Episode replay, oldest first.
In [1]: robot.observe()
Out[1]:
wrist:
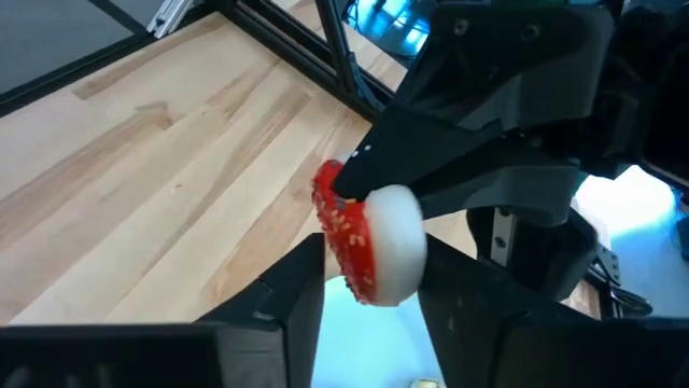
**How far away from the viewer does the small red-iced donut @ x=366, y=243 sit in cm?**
9.0

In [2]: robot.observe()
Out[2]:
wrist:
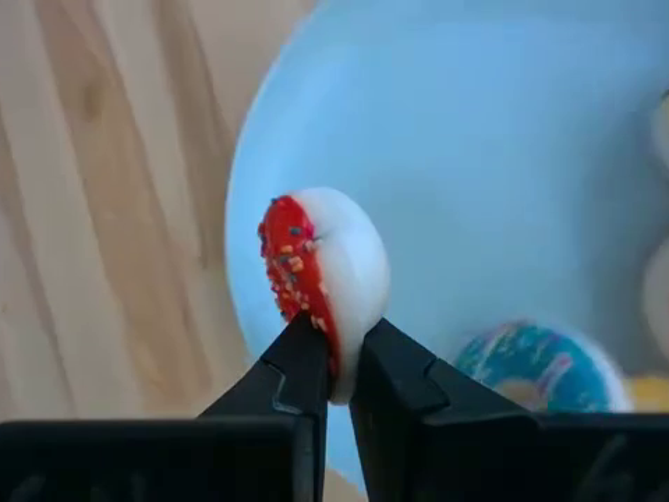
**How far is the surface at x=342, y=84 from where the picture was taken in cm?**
16.1

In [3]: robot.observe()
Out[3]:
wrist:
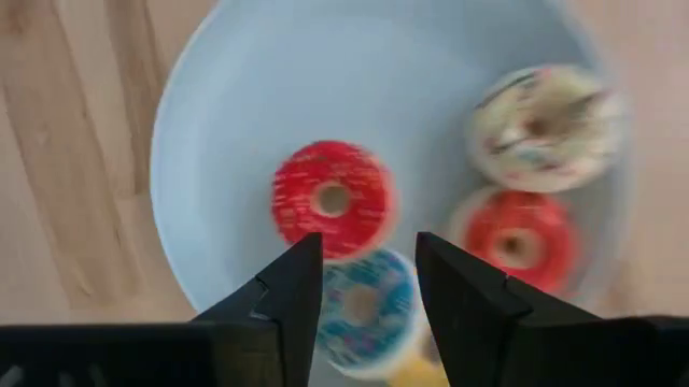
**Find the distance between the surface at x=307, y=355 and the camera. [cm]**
8.0

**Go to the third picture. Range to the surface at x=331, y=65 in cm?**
15.3

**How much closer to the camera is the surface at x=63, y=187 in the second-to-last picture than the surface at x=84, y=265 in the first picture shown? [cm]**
6.1

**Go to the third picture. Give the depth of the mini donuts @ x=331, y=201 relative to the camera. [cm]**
13.9

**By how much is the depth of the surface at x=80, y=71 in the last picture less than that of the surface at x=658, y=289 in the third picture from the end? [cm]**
211.6

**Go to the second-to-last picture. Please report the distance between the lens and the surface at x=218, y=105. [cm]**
18.4

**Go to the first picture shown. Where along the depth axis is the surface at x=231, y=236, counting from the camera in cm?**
34.1

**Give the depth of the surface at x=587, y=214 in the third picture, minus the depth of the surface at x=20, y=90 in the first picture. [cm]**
-17.5

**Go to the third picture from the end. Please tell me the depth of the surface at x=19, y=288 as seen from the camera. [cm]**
25.3

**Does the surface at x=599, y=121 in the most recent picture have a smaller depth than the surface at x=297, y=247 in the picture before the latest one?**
No.

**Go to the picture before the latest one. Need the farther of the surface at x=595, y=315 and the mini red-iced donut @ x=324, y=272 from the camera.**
surface at x=595, y=315

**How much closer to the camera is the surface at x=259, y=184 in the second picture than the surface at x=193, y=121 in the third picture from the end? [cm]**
21.9

